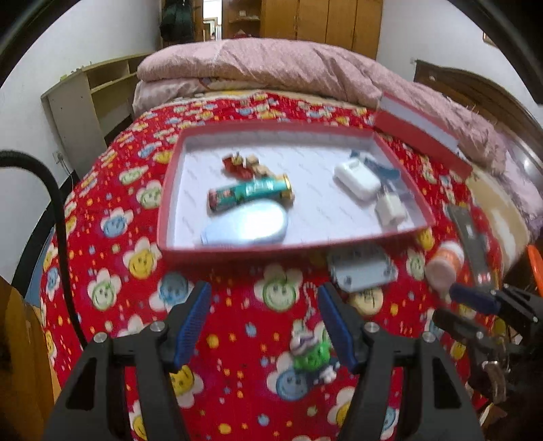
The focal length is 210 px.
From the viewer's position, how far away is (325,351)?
12.6 cm

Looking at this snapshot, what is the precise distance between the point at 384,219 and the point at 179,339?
0.709 feet

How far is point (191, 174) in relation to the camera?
0.22m

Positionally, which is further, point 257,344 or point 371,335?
point 257,344

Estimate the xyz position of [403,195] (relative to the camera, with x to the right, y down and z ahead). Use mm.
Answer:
(168, -44, 206)

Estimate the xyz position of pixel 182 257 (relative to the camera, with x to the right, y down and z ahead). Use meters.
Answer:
(-0.062, 0.020, 0.152)

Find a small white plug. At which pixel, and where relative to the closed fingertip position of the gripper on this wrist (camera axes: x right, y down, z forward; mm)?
(390,209), offset (134, -59, 57)

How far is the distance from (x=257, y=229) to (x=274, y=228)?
0.049 ft

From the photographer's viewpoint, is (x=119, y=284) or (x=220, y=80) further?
(x=220, y=80)

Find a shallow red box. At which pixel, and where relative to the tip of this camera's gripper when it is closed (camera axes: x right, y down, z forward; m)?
[170, 190], offset (-0.089, -0.075, 0.053)

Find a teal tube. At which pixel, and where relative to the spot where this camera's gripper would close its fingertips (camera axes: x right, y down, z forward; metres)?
(251, 193), offset (-0.010, -0.070, 0.059)

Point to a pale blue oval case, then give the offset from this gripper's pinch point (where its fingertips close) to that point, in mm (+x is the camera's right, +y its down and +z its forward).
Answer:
[248,224], offset (-12, -41, 45)

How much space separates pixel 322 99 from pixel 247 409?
78.4 centimetres

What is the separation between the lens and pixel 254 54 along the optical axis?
0.54 meters

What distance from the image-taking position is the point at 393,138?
364 mm

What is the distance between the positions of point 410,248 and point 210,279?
0.21 metres

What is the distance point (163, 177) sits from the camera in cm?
21.6

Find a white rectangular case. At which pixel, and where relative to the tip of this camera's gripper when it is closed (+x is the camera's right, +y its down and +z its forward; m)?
(358, 176), offset (0.108, -0.097, 0.081)

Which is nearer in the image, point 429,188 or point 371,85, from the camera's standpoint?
point 429,188

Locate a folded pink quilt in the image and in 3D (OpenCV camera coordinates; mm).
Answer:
[272, 68], at (31, -546, 536)

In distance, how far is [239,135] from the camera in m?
0.25

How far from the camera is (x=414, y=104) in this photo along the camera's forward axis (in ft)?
1.71

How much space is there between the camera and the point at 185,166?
22.9cm
